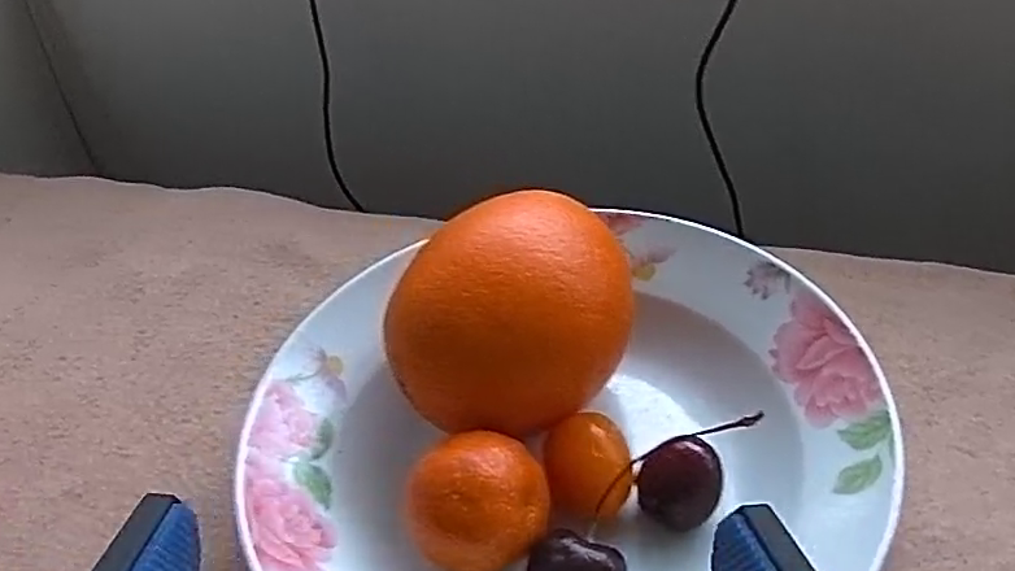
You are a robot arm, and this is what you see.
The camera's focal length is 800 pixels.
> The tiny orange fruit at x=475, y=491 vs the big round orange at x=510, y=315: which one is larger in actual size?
big round orange
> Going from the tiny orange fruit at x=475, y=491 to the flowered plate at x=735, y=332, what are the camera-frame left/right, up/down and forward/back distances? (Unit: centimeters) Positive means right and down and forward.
(8.2, -3.5, 5.0)
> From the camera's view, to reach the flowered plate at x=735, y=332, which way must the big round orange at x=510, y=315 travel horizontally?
right
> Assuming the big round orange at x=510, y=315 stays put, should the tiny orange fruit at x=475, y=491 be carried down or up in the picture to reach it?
up
